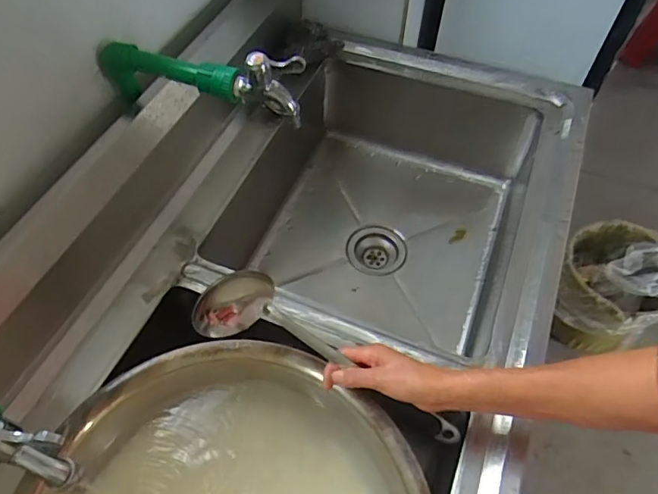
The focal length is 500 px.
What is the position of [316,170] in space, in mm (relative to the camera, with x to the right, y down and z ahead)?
(-26, -155, 1012)

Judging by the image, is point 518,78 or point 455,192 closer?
point 518,78

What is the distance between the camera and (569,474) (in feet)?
3.638

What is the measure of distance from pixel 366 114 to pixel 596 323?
727 mm

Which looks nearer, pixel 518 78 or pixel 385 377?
pixel 385 377

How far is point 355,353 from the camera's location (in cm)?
54.5

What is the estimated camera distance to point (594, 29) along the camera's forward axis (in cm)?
104.3

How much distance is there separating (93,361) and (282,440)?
0.267 meters

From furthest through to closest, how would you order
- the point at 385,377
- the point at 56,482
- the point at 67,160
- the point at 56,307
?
1. the point at 67,160
2. the point at 56,307
3. the point at 385,377
4. the point at 56,482

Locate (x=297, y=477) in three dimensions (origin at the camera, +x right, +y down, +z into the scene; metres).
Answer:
(-0.035, 0.257, 0.560)

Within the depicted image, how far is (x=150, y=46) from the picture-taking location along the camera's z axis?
955 millimetres

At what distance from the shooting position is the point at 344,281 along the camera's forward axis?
88.3cm

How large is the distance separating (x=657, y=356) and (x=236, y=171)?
0.569m

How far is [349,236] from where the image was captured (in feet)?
3.071

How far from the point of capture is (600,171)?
1682 millimetres

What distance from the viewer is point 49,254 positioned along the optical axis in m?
0.769

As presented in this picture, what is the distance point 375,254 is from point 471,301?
190 millimetres

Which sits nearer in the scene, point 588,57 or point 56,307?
point 56,307

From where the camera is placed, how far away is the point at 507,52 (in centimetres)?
104.6

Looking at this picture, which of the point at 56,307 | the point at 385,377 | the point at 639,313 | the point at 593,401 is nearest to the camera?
the point at 593,401

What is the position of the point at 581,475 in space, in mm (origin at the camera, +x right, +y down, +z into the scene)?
(545, 493, 1105)

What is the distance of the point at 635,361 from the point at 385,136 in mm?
663

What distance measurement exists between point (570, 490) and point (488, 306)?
24.18 inches
